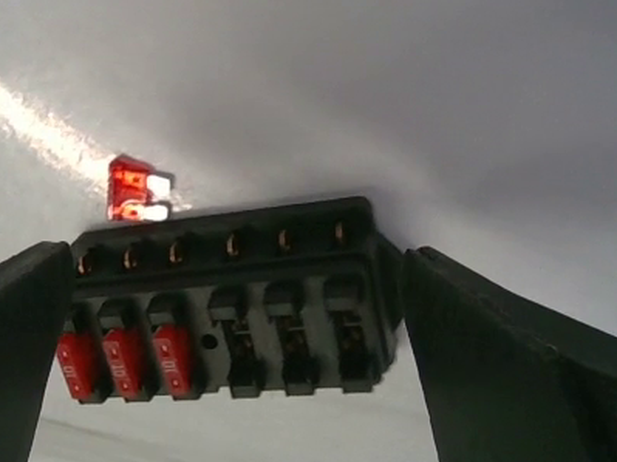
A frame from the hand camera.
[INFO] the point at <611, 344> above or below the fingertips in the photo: below
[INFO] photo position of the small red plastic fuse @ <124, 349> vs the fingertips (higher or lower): lower
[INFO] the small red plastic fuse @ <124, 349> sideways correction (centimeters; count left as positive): 3.0
